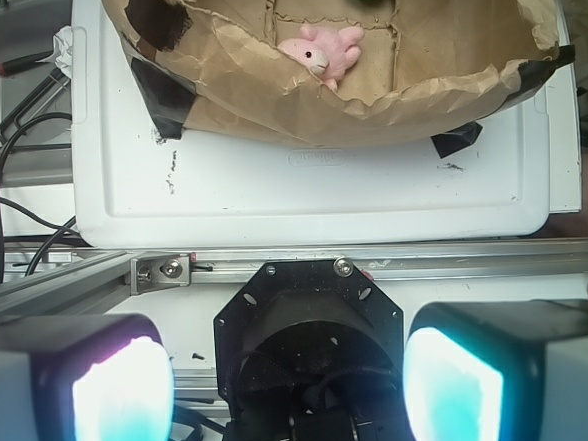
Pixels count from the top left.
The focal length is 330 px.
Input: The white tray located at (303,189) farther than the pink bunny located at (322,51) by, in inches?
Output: 2.0 inches.
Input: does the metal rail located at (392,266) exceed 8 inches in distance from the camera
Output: Yes.
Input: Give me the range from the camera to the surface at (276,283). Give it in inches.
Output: 10.6 inches.
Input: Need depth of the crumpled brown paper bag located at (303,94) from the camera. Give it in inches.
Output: 5.9 inches.
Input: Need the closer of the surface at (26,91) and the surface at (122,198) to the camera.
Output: The surface at (122,198).
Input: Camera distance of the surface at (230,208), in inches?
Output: 11.0 inches.
